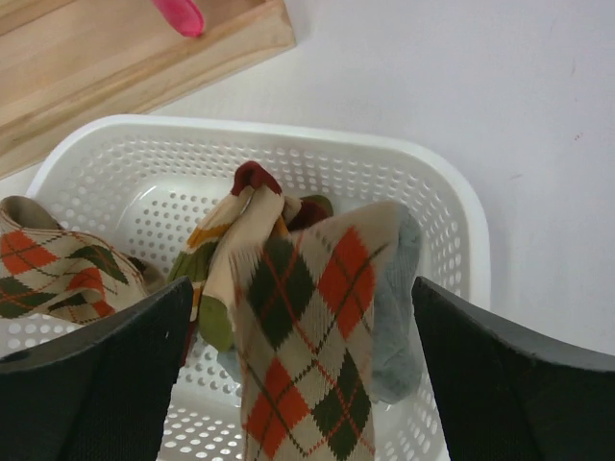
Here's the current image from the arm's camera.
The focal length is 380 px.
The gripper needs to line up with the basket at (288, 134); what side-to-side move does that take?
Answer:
10 millimeters to the left
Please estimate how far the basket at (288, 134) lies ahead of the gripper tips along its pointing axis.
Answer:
152 millimeters
